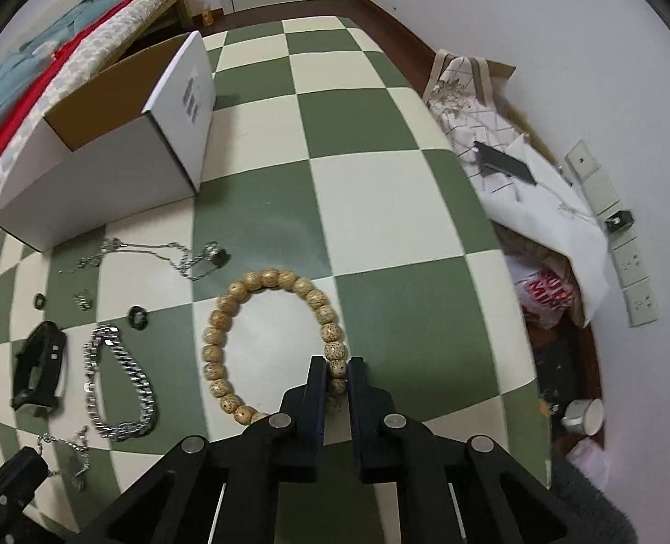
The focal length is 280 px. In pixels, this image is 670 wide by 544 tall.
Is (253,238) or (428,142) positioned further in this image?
(428,142)

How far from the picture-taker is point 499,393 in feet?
0.394

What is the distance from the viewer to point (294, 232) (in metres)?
0.149

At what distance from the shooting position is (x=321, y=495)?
0.336 ft

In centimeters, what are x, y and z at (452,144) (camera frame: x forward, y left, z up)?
(52.0, -24.6, 27.3)

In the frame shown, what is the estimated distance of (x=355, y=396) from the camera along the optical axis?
0.089m

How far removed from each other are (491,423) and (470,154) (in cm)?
54.0

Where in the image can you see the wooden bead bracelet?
[273, 343]

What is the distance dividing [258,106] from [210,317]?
0.536 feet

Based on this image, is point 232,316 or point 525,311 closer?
point 232,316

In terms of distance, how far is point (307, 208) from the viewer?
154mm

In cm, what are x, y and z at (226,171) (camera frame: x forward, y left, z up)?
(16.4, 6.8, 6.5)

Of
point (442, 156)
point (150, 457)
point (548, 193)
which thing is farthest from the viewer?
point (548, 193)

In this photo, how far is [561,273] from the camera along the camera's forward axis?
388 mm

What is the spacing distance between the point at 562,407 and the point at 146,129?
0.839 meters

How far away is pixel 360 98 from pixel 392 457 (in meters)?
0.226

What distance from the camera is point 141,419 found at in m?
0.110

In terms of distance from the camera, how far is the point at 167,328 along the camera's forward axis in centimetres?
12.9
